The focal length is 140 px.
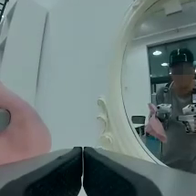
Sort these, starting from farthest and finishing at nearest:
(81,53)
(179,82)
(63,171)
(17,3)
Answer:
(17,3)
(81,53)
(179,82)
(63,171)

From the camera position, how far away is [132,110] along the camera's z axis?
0.469 meters

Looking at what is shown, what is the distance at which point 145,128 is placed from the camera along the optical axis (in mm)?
436

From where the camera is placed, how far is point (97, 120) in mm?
562

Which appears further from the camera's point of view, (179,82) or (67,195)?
(179,82)

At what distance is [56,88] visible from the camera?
747 mm

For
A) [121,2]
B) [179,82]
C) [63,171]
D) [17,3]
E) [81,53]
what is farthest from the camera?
[17,3]

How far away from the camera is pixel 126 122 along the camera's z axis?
448 mm

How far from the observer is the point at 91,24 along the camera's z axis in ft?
2.034

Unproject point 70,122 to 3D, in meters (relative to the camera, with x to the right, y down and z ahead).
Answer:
(-0.129, 0.119, 0.653)

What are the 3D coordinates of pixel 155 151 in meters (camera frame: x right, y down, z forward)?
(0.174, 0.164, 0.404)

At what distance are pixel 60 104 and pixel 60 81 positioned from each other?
4.93 inches

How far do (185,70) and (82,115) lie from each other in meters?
0.434

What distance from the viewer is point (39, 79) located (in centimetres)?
88.0

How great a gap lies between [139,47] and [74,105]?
1.261 ft

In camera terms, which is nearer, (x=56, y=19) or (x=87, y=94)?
(x=87, y=94)

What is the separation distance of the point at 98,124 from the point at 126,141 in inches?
6.30

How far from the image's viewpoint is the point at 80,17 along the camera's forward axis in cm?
67.5

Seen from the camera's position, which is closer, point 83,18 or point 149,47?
point 149,47

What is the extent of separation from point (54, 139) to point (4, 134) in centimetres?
59.6

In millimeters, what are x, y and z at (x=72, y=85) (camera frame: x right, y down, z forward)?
(-125, -62, 670)

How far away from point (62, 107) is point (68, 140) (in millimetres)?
173

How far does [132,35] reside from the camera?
482 mm
